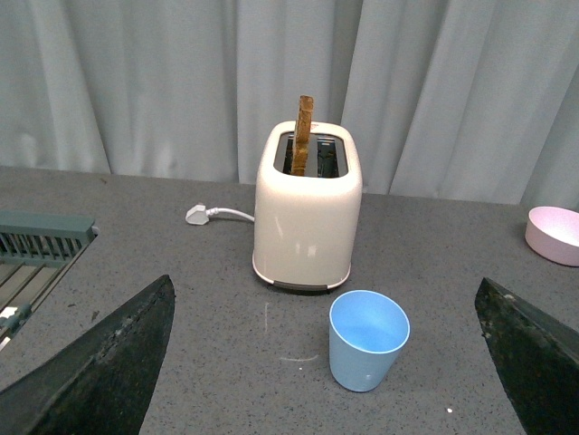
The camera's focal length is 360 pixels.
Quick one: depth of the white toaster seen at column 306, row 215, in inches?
16.4
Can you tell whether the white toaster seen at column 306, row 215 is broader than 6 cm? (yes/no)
Yes.
